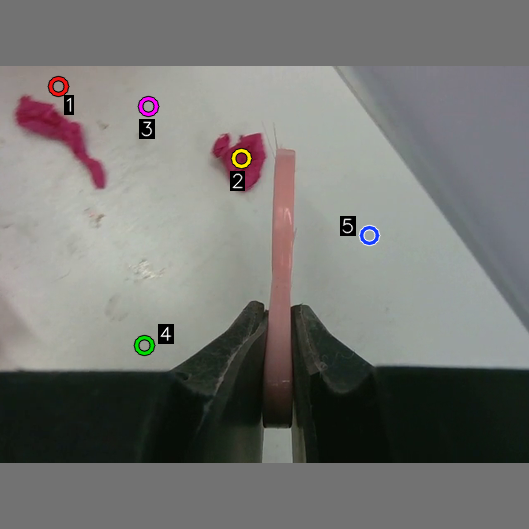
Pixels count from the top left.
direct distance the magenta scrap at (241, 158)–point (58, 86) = 19 centimetres
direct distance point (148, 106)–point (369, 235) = 30 centimetres
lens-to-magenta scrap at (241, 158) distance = 39 centimetres
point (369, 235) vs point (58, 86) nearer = Point (58, 86)
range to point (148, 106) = 39 centimetres
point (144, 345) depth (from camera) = 37 centimetres
